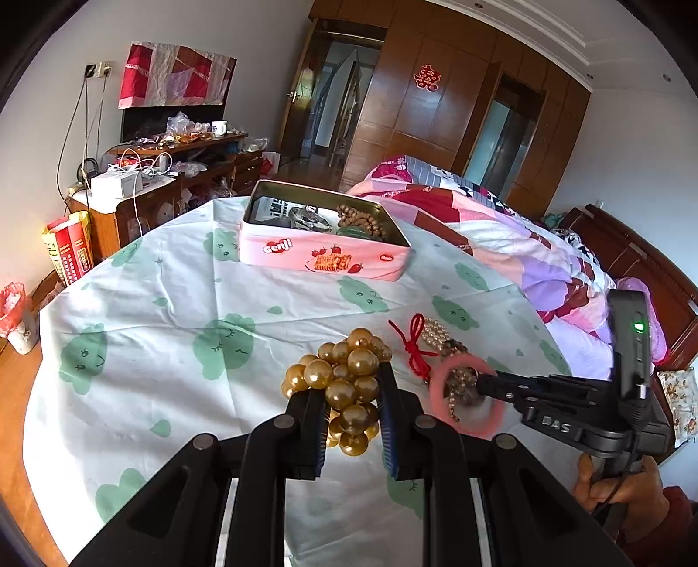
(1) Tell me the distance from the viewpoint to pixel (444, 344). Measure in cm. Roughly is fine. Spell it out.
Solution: Twenty-five centimetres
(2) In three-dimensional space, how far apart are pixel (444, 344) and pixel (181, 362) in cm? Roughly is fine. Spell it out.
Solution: Twenty-three centimetres
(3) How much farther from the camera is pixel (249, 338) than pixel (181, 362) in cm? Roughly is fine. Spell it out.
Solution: Four centimetres
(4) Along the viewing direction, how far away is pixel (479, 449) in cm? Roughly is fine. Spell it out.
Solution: Six centimetres
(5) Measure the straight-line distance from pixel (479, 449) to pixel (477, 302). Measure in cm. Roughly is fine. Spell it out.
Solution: Thirty-one centimetres
